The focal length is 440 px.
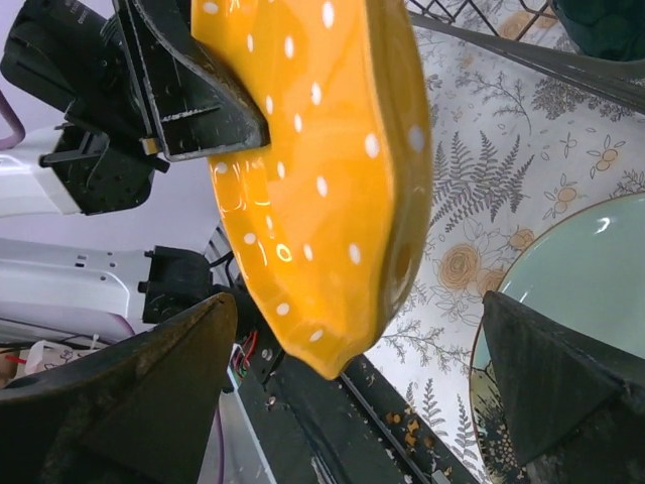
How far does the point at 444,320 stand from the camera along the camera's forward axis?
0.341 meters

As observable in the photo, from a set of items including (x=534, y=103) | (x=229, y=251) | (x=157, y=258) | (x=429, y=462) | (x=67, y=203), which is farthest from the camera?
(x=229, y=251)

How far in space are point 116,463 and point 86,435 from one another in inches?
0.48

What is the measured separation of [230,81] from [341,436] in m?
0.308

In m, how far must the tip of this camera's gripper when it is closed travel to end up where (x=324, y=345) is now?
0.046

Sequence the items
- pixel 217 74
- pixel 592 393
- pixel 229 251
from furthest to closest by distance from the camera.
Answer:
pixel 229 251, pixel 217 74, pixel 592 393

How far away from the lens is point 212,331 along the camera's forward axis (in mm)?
128

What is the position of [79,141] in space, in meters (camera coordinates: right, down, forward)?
(-0.194, -0.080, 0.366)

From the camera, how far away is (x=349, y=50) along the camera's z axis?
0.125m

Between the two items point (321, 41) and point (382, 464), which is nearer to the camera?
point (321, 41)

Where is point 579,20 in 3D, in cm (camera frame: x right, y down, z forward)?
(15.5, -13.3, 24.9)

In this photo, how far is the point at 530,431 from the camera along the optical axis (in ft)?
0.335

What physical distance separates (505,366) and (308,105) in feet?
0.354

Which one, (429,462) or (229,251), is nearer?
(429,462)

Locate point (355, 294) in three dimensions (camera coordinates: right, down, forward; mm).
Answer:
(12, 19, 160)

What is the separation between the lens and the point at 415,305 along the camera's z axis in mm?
371

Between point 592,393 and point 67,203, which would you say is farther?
point 67,203

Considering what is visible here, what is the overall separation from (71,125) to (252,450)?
1.200ft

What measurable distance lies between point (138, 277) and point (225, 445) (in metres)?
0.226

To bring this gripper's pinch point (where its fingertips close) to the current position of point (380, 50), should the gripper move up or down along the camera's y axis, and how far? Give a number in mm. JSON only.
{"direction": "up", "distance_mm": 71}

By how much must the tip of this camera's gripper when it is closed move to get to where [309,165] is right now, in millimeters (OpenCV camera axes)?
(-17, -49, 20)

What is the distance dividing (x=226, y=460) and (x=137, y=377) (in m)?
0.494

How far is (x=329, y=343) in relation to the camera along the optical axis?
18.5cm

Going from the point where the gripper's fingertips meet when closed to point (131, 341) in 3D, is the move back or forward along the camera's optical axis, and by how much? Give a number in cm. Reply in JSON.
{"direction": "back", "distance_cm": 4.6}

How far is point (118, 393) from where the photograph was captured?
0.081 meters

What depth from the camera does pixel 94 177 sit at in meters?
0.357

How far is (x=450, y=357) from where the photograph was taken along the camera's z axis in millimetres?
323
